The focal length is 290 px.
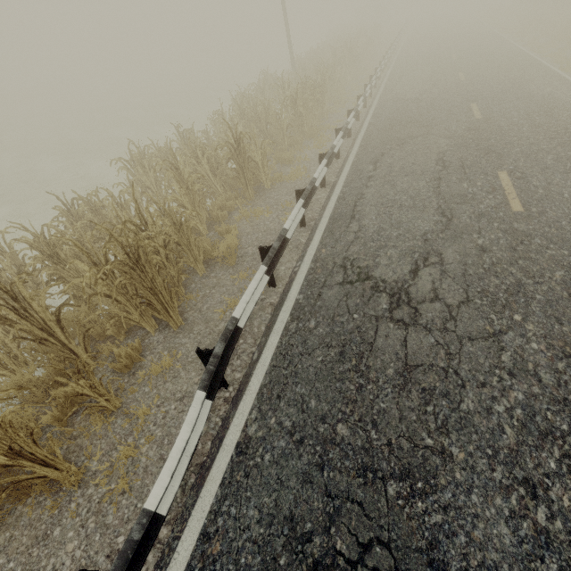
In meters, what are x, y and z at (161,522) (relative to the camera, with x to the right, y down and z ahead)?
(-1.02, 1.94, 2.34)

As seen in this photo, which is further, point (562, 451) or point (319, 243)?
point (319, 243)

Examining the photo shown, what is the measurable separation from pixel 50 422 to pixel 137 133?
69.4 feet

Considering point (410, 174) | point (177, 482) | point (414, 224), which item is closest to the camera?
point (177, 482)

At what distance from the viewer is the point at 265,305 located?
16.3 ft

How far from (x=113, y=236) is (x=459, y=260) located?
5.20m

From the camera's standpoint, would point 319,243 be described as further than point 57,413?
Yes

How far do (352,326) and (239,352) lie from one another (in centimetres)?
173

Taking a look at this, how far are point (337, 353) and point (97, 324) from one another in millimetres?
4534

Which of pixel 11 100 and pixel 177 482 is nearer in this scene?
pixel 177 482

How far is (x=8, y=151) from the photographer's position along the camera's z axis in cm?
2245

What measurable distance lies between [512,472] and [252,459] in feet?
8.17

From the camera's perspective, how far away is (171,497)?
2.45 meters

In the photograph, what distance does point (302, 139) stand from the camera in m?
10.7

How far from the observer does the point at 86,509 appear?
124 inches

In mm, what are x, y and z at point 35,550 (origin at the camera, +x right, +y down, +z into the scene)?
(-2594, 2742, 2959)

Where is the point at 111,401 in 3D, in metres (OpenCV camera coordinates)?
(-2.35, 1.57, 3.87)

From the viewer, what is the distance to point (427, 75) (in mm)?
14930

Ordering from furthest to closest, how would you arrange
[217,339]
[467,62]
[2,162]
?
[2,162]
[467,62]
[217,339]

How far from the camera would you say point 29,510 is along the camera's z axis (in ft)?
10.6

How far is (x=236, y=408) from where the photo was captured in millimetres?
3584
